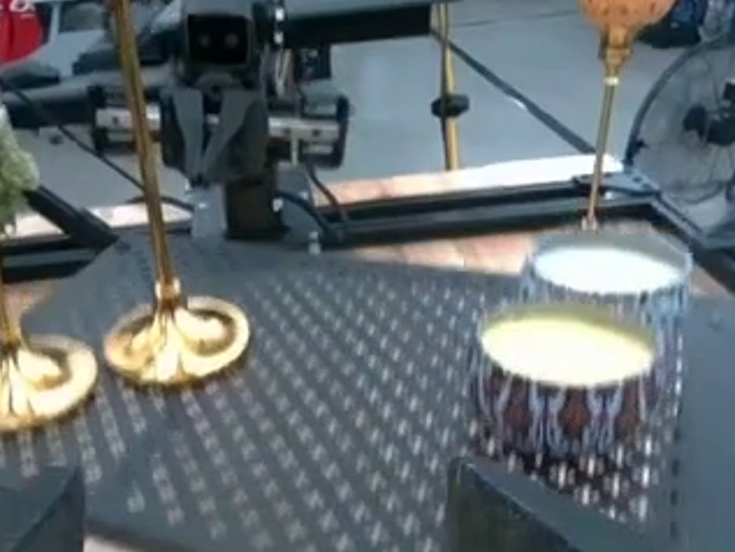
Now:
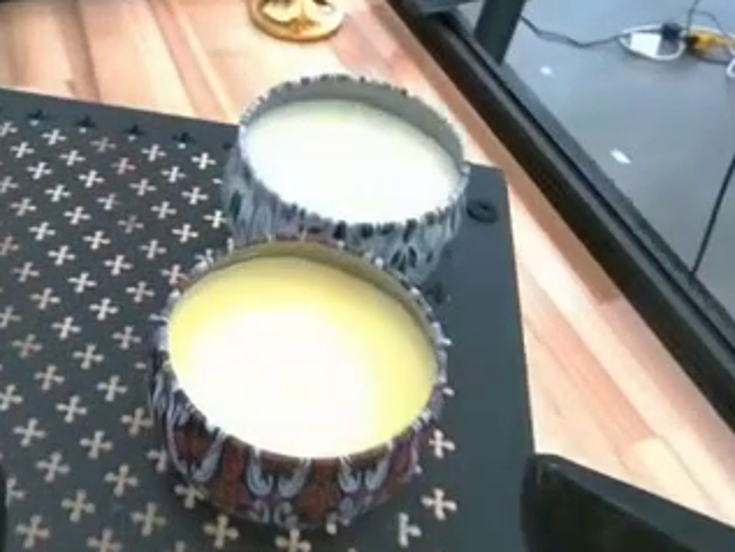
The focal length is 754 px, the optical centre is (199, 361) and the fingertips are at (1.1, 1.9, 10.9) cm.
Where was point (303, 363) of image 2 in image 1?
[566, 351]
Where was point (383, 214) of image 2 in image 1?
[626, 292]
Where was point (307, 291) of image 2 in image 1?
[572, 325]
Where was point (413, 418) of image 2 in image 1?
[638, 371]
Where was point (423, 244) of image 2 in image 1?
[656, 310]
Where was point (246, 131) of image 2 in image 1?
[534, 256]
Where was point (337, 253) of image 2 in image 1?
[592, 308]
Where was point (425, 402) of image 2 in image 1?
[647, 366]
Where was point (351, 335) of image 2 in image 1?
[600, 342]
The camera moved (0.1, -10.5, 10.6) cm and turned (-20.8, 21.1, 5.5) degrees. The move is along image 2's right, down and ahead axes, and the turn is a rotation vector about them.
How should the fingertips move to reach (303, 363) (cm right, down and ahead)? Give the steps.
Match in image 1: (566, 351)
Lens distortion: small
With the camera's turn undone = (566, 351) rotated by (20.8, -21.1, -5.5) degrees = (260, 54)
Shift in y = 54 − 363 = -309 px
Pixels from centre = 54 − 361 = -307 px
Depth = (focal length × move down − pixels from centre × move ahead) / shift = (754 × (-10.5) − (-307) × 10.6) / (-309) = (-7917 − (-3254.2)) / (-309) = -4662.8 / (-309) = 15.1 cm
Right of the camera = (x − centre x) × depth / focal length = (303 − 199) × 15.1 / 754 = 2.1 cm
Down from the camera = (y − centre y) × depth / focal length = (363 − 361) × 15.1 / 754 = 0.0 cm
Offset = (right, down, depth) − fingertips = (2.1, 0.0, 15.1) − (1.1, 1.9, 10.9) = (1.0, -1.9, 4.2) cm
Would the fingertips close on that exact spot? no
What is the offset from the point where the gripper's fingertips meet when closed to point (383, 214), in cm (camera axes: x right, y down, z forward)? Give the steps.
Match in image 1: (626, 292)
Lens distortion: small
With the camera's turn undone = (626, 292) rotated by (20.8, -21.1, -5.5) degrees = (313, -9)
Shift in y = -9 − 214 = -223 px
Pixels from centre = -9 − 361 = -370 px
Depth = (focal length × move down − pixels from centre × move ahead) / shift = (754 × (-10.5) − (-370) × 10.6) / (-223) = (-7917 − (-3922)) / (-223) = -3995 / (-223) = 17.9 cm
Right of the camera = (x − centre x) × depth / focal length = (383 − 199) × 17.9 / 754 = 4.4 cm
Down from the camera = (y − centre y) × depth / focal length = (214 − 361) × 17.9 / 754 = -3.5 cm
Offset = (right, down, depth) − fingertips = (4.4, -3.5, 17.9) − (1.1, 1.9, 10.9) = (3.3, -5.4, 7.0) cm
Would the fingertips close on that exact spot? no
